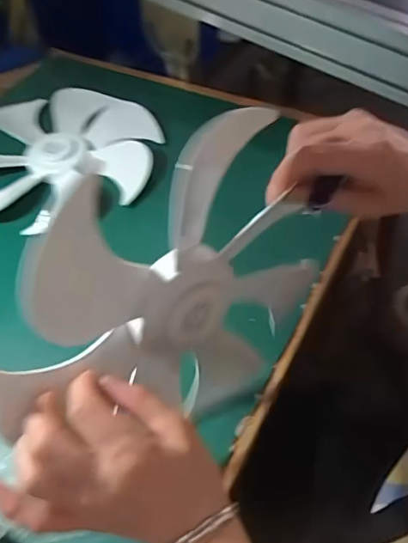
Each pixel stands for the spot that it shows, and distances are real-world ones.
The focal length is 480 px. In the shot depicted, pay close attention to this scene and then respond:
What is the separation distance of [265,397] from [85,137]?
44.6 centimetres

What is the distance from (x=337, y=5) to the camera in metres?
0.560

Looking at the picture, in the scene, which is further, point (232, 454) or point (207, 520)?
point (232, 454)

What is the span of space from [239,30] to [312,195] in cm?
42.2

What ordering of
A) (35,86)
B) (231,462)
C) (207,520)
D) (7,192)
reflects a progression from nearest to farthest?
(207,520) < (231,462) < (7,192) < (35,86)

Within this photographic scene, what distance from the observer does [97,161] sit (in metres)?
0.646

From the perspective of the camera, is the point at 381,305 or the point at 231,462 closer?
the point at 231,462

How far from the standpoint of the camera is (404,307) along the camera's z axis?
117.9 cm

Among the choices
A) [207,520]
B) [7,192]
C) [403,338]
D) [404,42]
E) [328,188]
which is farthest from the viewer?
[403,338]

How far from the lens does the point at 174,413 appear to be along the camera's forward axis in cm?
29.0

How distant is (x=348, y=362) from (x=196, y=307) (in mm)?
897

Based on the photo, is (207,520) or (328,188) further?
(328,188)

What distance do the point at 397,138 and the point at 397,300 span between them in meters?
0.941

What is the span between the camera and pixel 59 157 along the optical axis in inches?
25.32

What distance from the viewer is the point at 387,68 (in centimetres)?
56.9

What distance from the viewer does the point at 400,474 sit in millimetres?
386

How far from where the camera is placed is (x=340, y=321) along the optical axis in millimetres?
1174

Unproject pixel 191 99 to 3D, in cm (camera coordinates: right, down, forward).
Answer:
(-1.9, -27.0, 75.1)

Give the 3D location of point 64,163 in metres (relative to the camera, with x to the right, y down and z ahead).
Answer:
(-0.185, -0.143, 0.639)

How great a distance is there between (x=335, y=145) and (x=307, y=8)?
36.0cm

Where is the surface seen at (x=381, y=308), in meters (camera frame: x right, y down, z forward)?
(0.439, 0.090, 1.185)

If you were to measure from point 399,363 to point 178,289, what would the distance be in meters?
0.966

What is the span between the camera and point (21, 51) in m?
0.837
